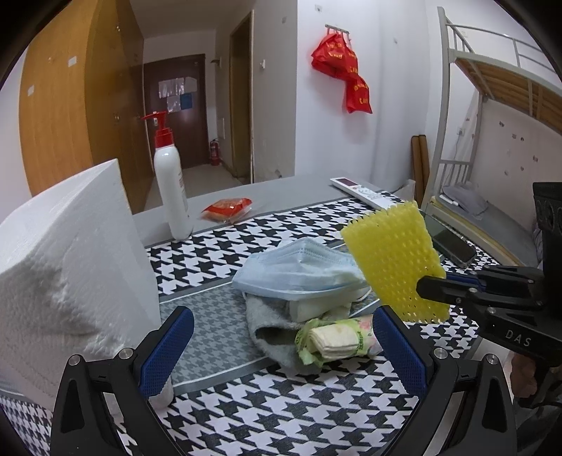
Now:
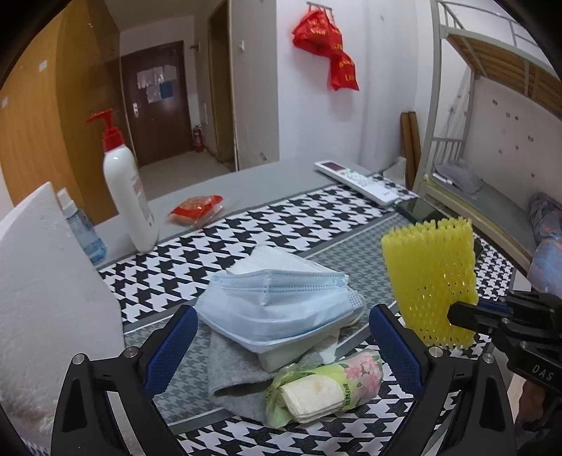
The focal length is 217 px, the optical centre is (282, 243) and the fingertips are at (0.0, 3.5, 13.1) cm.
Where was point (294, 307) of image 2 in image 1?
[320, 269]
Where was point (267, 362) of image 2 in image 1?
[298, 312]
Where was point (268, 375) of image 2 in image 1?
[297, 325]
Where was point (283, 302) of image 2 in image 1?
[313, 264]
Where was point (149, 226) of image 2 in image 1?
[187, 217]
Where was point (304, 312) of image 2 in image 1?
[327, 273]
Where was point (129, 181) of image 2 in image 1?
[176, 175]
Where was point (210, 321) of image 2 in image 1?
[249, 285]
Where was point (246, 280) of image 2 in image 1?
[282, 250]
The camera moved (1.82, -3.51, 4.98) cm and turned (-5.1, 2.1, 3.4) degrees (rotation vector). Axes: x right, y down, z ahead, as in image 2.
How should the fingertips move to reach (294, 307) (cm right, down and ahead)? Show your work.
Same point in image 1: (320, 269)
Lens distortion: small
Without the rotation = (320, 269) rotated by (5.1, -2.1, -3.4) degrees = (313, 247)
Disparity in y = 247 − 307 = -60 px
Pixels from centre = 247 − 243 = 4 px
Depth = (focal length × move down − pixels from centre × move ahead) / disparity = (217 × (-3.51) − 4 × 4.98) / (-60) = (-761.67 − 19.92) / (-60) = -781.59 / (-60) = 13.0 cm
Right of the camera = (x − centre x) × depth / focal length = (294 − 282) × 13.0 / 217 = 0.7 cm
Down from the camera = (y − centre y) × depth / focal length = (307 − 243) × 13.0 / 217 = 3.8 cm
Offset = (right, down, depth) − fingertips = (0.7, 3.8, 13.0) − (0.0, 3.5, 13.1) = (0.7, 0.3, -0.1) cm
If I closed now, would that point be between the fingertips? yes
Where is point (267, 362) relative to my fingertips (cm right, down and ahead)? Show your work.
Same point in image 1: (298, 312)
Lens distortion: too large to triangulate
Estimated depth ≈ 12.2 cm
Right of the camera ≈ -0.9 cm
Down from the camera ≈ 7.5 cm
Offset = (right, down, depth) − fingertips = (-0.9, 7.5, 12.2) − (0.0, 3.5, 13.1) = (-0.9, 4.0, -0.9) cm
If I closed now, would that point be between the fingertips? no
